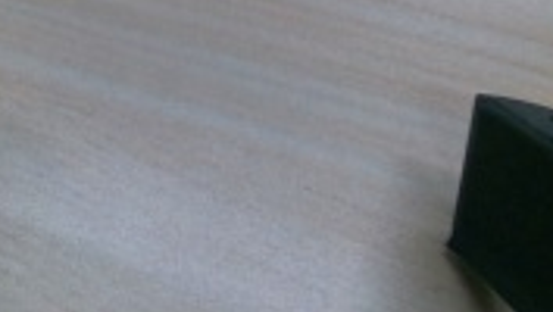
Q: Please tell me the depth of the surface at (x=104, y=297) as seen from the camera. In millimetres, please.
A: about 97 mm
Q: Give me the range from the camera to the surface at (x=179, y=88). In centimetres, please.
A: about 11.3 cm
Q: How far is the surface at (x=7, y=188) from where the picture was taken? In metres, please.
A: about 0.100 m
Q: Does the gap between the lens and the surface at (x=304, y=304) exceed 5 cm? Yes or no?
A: yes
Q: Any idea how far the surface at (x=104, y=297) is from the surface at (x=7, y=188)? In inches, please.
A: about 0.9 in
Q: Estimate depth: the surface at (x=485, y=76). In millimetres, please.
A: about 125 mm
